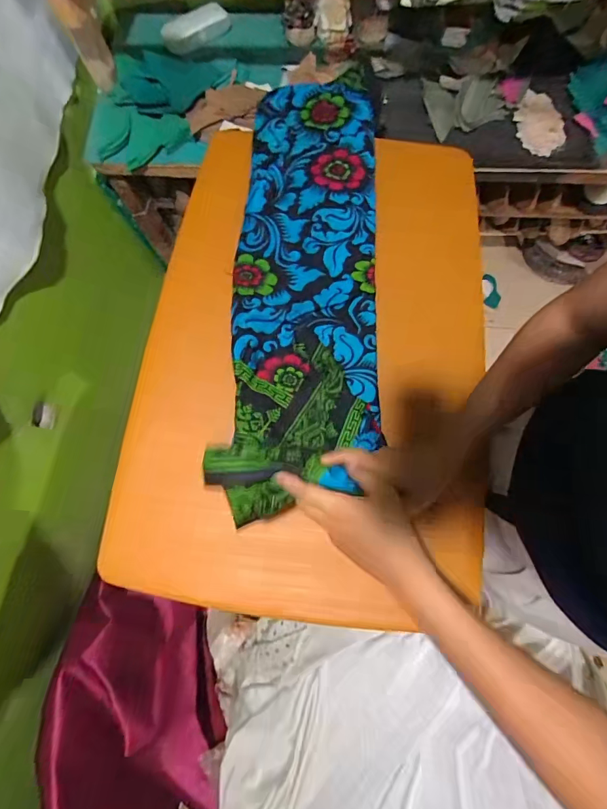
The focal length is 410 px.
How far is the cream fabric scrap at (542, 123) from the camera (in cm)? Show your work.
Edges: (539, 93), (539, 157)
True size ≈ 13.2 cm
Apparent size = 157 - 93 = 64 px
Distance = focal length · true size / apparent size = 410 · 13.2 / 64 = 84.6 cm
